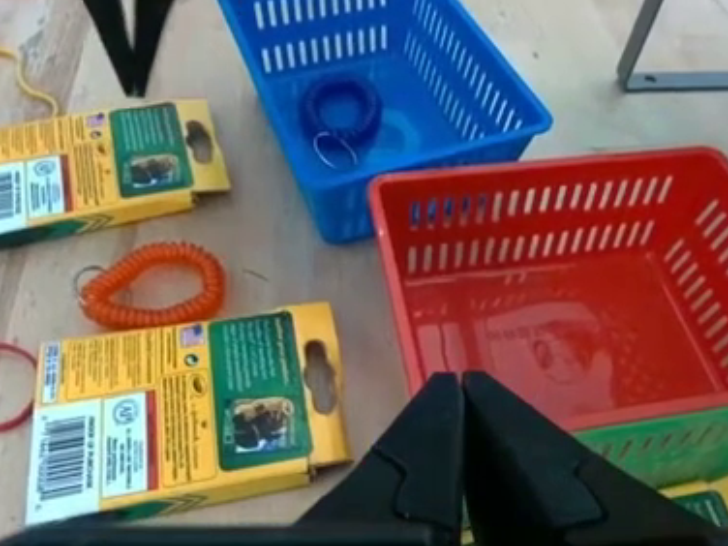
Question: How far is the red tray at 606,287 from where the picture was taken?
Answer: Depth: 0.282 meters.

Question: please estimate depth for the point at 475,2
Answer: Estimated at 0.422 meters.

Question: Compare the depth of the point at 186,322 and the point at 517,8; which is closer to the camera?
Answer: The point at 186,322, it seems.

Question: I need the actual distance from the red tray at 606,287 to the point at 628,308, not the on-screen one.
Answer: About 0.014 meters apart.

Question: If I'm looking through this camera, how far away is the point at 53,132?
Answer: The depth is 0.321 meters.

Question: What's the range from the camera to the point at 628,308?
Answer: Roughly 0.276 meters.

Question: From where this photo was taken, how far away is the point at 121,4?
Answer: Roughly 0.257 meters.

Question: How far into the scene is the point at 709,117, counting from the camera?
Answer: Looks like 0.360 meters.

